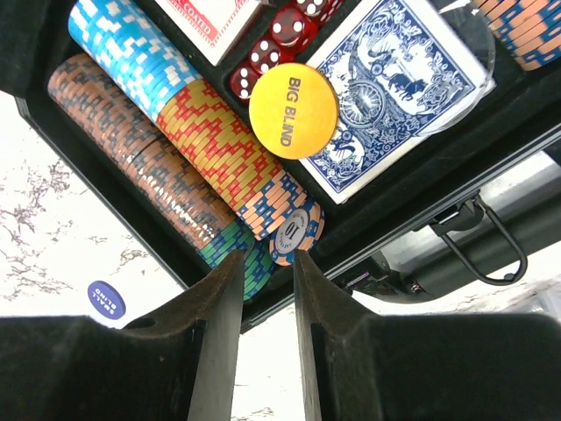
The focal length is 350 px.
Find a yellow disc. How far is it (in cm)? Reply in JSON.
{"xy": [293, 103], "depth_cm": 17.2}
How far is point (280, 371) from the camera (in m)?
0.30
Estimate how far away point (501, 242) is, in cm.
17.1
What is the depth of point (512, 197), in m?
0.18
